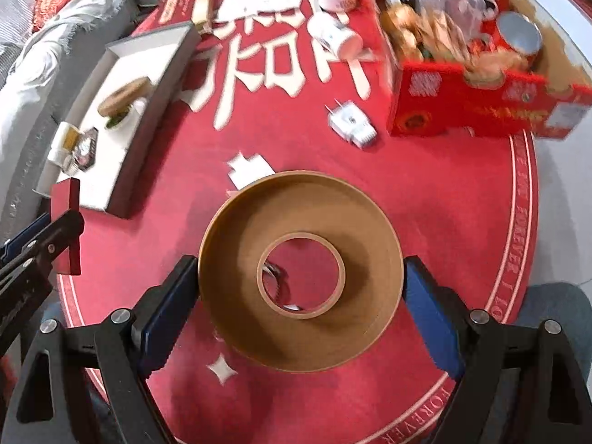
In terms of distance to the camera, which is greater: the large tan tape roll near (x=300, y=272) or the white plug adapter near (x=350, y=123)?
white plug adapter

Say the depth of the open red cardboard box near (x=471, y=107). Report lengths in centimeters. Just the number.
21

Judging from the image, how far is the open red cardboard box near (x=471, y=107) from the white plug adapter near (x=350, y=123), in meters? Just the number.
0.12

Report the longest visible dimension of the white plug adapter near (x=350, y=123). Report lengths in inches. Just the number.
2

